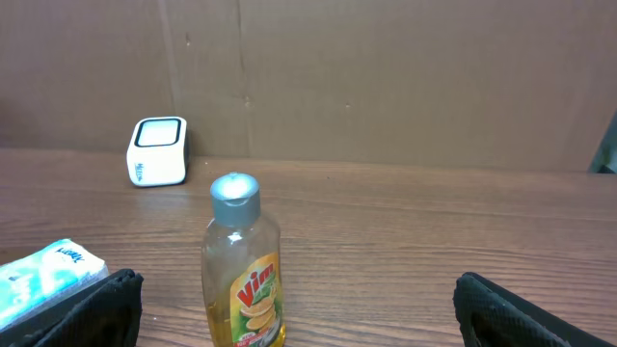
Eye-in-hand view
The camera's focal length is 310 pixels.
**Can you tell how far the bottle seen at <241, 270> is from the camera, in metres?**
In this image, the depth of the bottle seen at <241, 270> is roughly 0.206 metres.

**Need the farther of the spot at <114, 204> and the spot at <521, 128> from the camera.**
Between the spot at <114, 204> and the spot at <521, 128>, the one lying at greater depth is the spot at <521, 128>.

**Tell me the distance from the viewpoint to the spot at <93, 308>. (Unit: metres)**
Looking through the camera, the spot at <93, 308> is about 0.070 metres away.

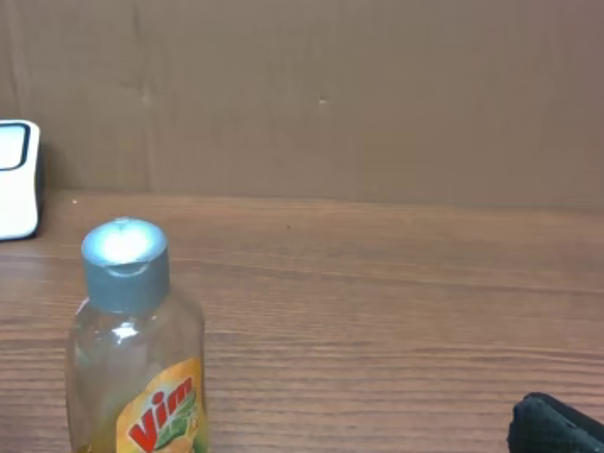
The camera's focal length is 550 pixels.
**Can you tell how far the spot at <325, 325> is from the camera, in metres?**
In this image, the depth of the spot at <325, 325> is roughly 0.423 metres.

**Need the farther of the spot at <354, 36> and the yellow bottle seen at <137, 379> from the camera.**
Between the spot at <354, 36> and the yellow bottle seen at <137, 379>, the one lying at greater depth is the spot at <354, 36>.

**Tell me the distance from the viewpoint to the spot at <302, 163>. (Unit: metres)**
Looking through the camera, the spot at <302, 163> is about 0.619 metres away.

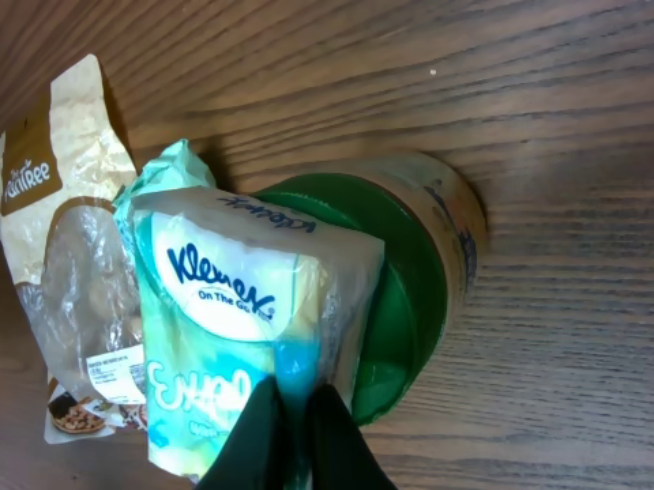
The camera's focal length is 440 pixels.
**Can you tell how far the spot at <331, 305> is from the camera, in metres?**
In this image, the depth of the spot at <331, 305> is roughly 0.081 metres.

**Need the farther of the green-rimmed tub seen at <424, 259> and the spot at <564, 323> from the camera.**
Between the green-rimmed tub seen at <424, 259> and the spot at <564, 323>, the one lying at greater depth is the spot at <564, 323>.

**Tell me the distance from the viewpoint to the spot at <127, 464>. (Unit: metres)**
Looking through the camera, the spot at <127, 464> is about 0.361 metres away.

